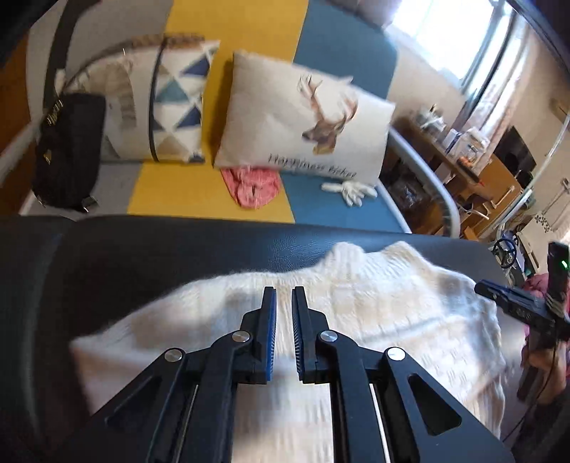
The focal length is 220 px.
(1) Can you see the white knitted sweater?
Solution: yes
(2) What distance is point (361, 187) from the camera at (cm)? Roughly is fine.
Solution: The camera is 64 centimeters from point (361, 187).
